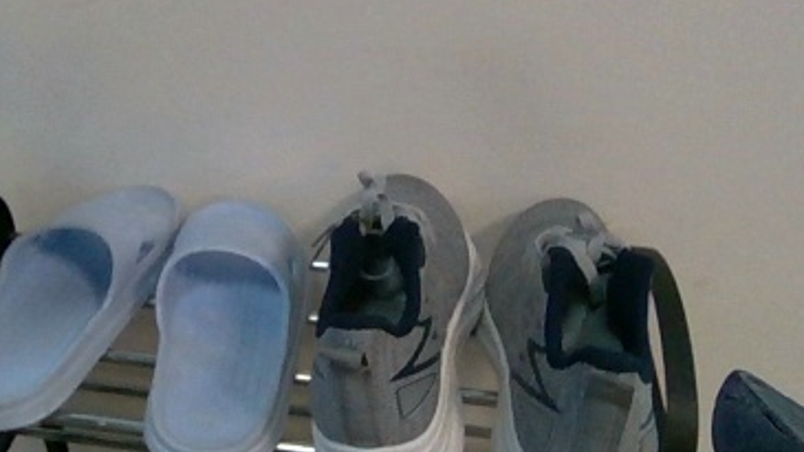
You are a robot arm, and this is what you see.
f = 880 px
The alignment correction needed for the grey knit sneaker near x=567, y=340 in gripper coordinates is 14.1 cm to the right and 22.5 cm down.
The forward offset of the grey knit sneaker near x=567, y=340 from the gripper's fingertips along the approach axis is 28.3 cm.
